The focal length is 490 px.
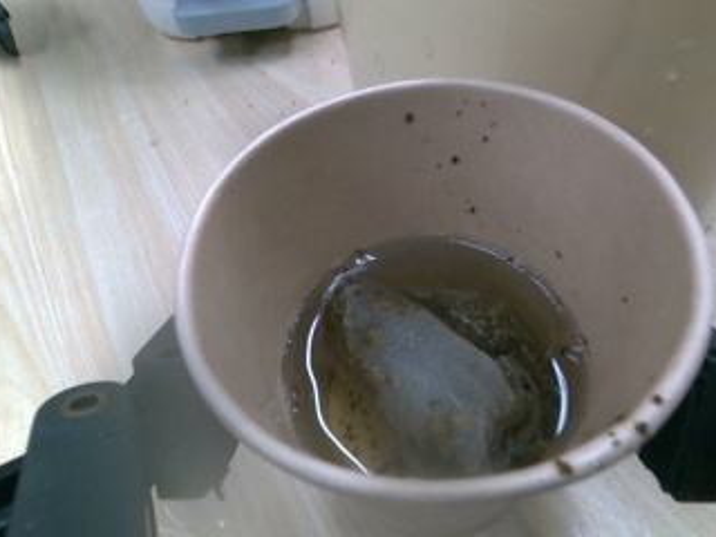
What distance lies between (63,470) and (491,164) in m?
0.081

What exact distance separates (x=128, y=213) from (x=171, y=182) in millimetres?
23

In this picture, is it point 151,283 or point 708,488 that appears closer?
point 708,488

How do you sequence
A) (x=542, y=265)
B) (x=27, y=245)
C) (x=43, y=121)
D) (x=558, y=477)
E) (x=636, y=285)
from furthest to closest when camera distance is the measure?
(x=43, y=121) → (x=27, y=245) → (x=542, y=265) → (x=636, y=285) → (x=558, y=477)

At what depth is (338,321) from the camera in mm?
94

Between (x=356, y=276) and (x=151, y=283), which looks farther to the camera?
(x=151, y=283)

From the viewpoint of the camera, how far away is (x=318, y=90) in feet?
0.826

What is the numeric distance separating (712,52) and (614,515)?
0.350 feet

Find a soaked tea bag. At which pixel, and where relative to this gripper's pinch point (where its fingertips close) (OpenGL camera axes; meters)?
(417, 379), offset (-0.002, -0.013, 0.028)

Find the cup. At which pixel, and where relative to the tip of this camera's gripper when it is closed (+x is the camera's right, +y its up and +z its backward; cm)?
(482,157), offset (1.1, 2.8, 2.0)

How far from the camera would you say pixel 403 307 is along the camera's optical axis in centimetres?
9.4

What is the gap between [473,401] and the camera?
3.24 inches

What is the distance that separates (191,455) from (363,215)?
0.054 m

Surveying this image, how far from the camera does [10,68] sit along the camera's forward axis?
0.314 m

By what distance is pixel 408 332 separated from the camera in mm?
90

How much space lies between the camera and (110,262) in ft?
0.619

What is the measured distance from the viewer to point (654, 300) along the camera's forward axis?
0.225ft

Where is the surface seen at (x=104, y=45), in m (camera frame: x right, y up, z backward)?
(-0.164, 0.145, -0.319)

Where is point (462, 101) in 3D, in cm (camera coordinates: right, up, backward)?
(1.9, 3.0, -8.7)
